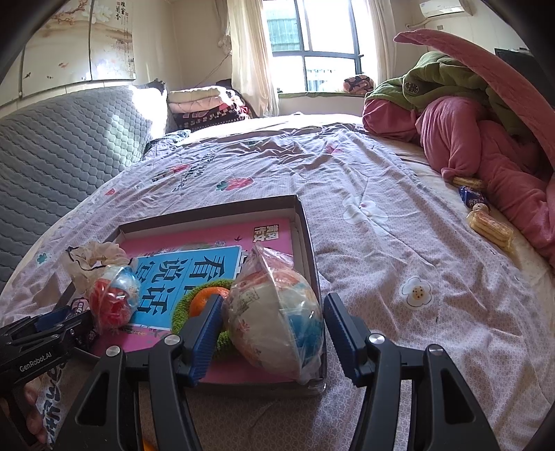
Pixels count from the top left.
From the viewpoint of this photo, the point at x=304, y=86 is 2656 mm away.
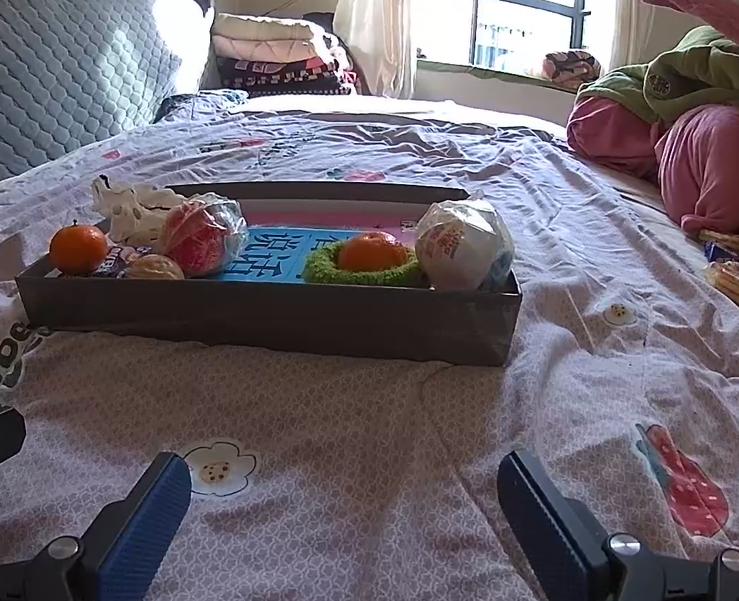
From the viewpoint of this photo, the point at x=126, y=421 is 168 mm away.
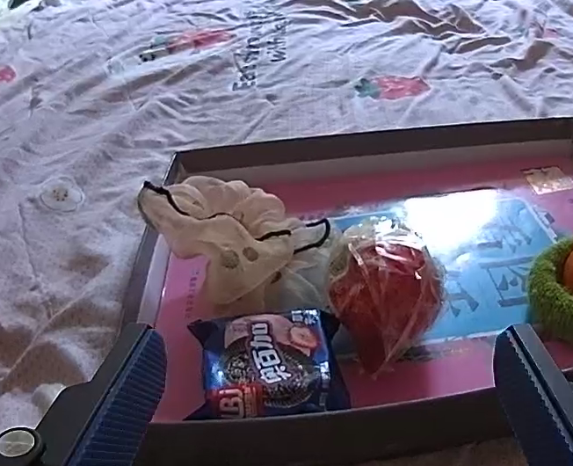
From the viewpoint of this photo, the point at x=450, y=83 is 513 mm away.
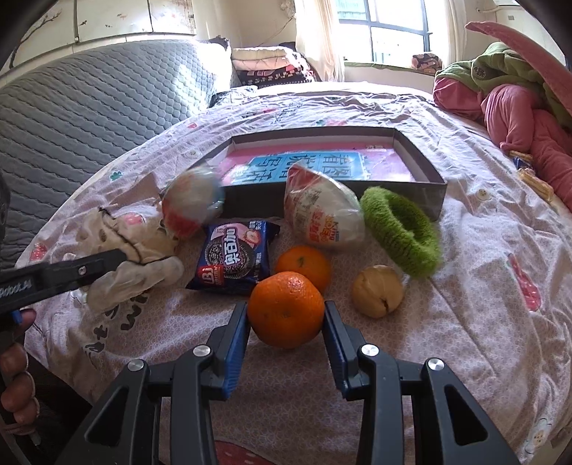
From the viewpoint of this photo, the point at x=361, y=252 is 169 mm away.
